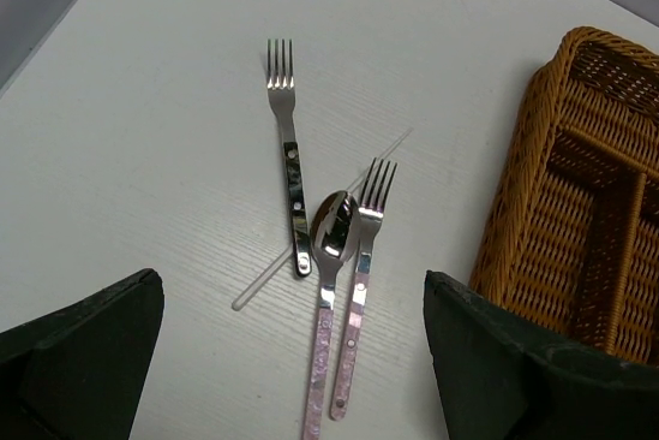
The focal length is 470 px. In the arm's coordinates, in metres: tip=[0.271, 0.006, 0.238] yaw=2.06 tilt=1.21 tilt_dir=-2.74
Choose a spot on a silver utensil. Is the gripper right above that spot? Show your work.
Silver utensil: at (334, 226)
Where the gripper would land: (232, 340)
Error right in the image ≈ 0.074 m
Error up in the image ≈ 0.090 m
Image right, in the arm's axes = (cos(yaw), sin(yaw)) = (cos(2.06), sin(2.06)) = (-0.470, 0.883)
Image up, in the arm's axes = (-sin(yaw), cos(yaw)) = (-0.883, -0.470)
Move = error right · image right + error up · image up = 0.074 · (-0.470, 0.883) + 0.090 · (-0.883, -0.470) = (-0.114, 0.023) m
New position = tip + move = (0.271, 0.006) + (-0.114, 0.023) = (0.157, 0.029) m
Distance to move = √((-0.114)² + 0.023²) = 0.116 m
Lined up (within 0.02 m)? 0.116 ≥ 0.02, so no
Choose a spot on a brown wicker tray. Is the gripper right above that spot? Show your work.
Brown wicker tray: at (589, 250)
Where the gripper would land: (232, 340)
Error right in the image ≈ 0.320 m
Error up in the image ≈ 0.086 m
Image right, in the arm's axes = (cos(yaw), sin(yaw)) = (cos(2.06), sin(2.06)) = (-0.470, 0.883)
Image up, in the arm's axes = (-sin(yaw), cos(yaw)) = (-0.883, -0.470)
Move = error right · image right + error up · image up = 0.320 · (-0.470, 0.883) + 0.086 · (-0.883, -0.470) = (-0.226, 0.242) m
New position = tip + move = (0.271, 0.006) + (-0.226, 0.242) = (0.045, 0.248) m
Distance to move = √((-0.226)² + 0.242²) = 0.331 m
Lined up (within 0.02 m)? 0.331 ≥ 0.02, so no
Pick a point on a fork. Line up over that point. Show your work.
Fork: at (281, 85)
Where the gripper would land: (232, 340)
Error right in the image ≈ 0.031 m
Error up in the image ≈ 0.226 m
Image right, in the arm's axes = (cos(yaw), sin(yaw)) = (cos(2.06), sin(2.06)) = (-0.470, 0.883)
Image up, in the arm's axes = (-sin(yaw), cos(yaw)) = (-0.883, -0.470)
Move = error right · image right + error up · image up = 0.031 · (-0.470, 0.883) + 0.226 · (-0.883, -0.470) = (-0.214, -0.079) m
New position = tip + move = (0.271, 0.006) + (-0.214, -0.079) = (0.057, -0.073) m
Distance to move = √((-0.214)² + (-0.079)²) = 0.228 m
Already lined up (within 0.02 m)? 0.228 ≥ 0.02, so no
